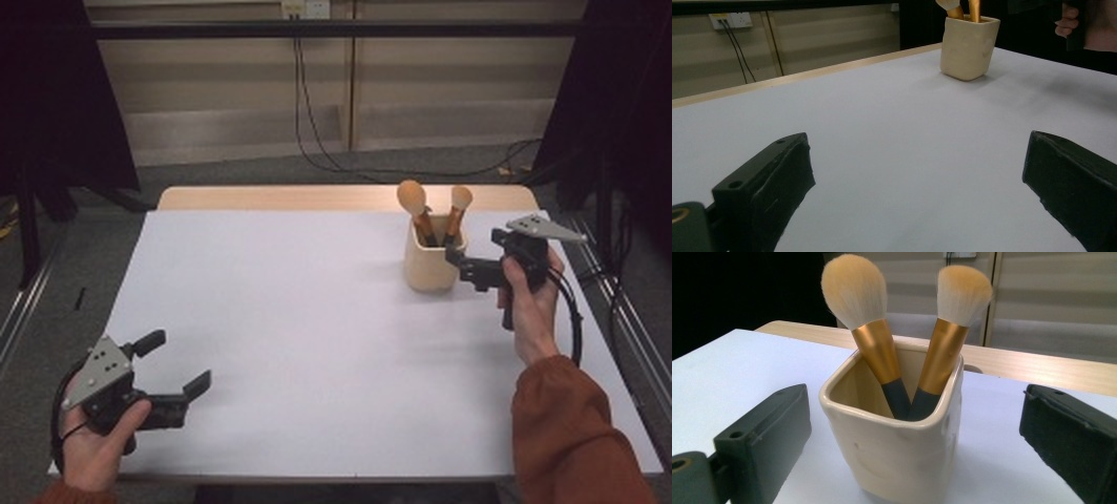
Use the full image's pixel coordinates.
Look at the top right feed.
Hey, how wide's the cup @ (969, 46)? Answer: The cup @ (969, 46): about 0.093 metres.
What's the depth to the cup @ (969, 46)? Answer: 0.406 metres, roughly.
